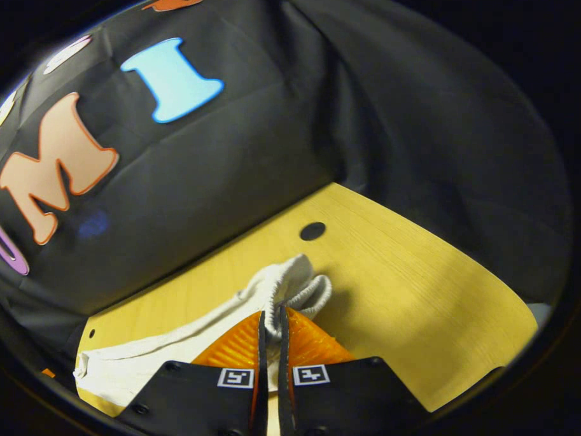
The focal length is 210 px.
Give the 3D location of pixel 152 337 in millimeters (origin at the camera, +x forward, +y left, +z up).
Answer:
(267, 265, -269)

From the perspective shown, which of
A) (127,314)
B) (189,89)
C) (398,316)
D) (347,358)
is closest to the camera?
(347,358)

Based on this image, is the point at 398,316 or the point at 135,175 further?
the point at 135,175

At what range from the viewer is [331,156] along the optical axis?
1.700ft

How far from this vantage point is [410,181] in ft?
1.789

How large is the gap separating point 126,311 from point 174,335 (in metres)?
0.308

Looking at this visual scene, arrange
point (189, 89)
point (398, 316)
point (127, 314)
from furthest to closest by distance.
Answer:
point (127, 314) → point (189, 89) → point (398, 316)

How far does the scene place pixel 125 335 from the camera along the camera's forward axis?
30.9 cm

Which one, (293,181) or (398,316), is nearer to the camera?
(398,316)

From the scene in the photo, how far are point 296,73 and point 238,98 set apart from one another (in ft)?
0.588

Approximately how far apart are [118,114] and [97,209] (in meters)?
0.252

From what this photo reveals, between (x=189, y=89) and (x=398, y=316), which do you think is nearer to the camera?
(x=398, y=316)

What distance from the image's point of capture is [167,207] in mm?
393

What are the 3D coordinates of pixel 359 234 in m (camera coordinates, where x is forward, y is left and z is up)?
(0.357, -0.127, -0.033)

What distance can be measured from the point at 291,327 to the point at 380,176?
608 mm

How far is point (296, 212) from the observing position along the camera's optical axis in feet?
1.669

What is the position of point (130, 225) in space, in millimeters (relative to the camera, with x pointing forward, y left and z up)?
(368, 366, -17)

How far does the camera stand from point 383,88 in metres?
0.401

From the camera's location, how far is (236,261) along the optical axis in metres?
0.432

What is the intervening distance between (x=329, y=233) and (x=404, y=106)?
0.427 meters

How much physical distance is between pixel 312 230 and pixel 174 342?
1.209 feet

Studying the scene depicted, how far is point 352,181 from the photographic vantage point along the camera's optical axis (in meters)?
0.578

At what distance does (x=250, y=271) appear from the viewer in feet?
1.273
